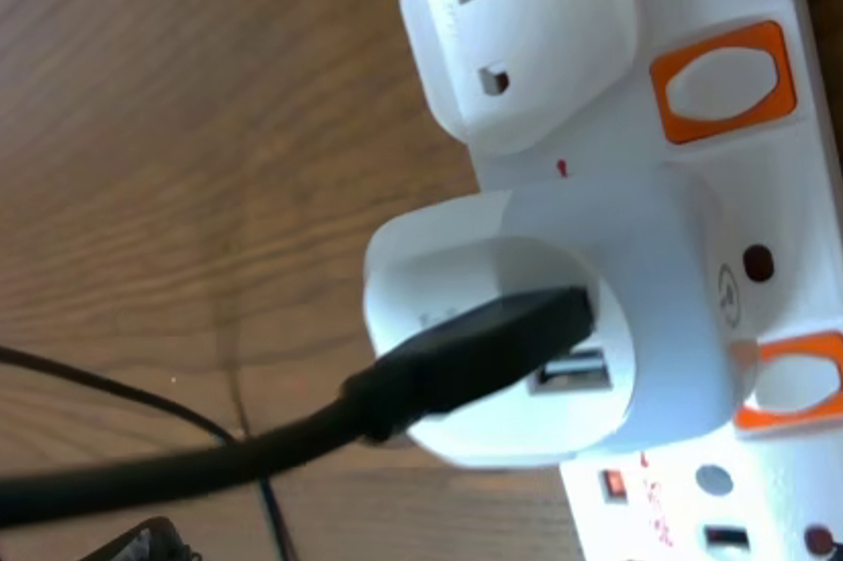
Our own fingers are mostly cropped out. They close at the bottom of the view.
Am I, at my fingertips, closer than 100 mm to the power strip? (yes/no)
yes
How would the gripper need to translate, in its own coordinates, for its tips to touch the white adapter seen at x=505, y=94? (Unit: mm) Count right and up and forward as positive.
(2, 56, 61)
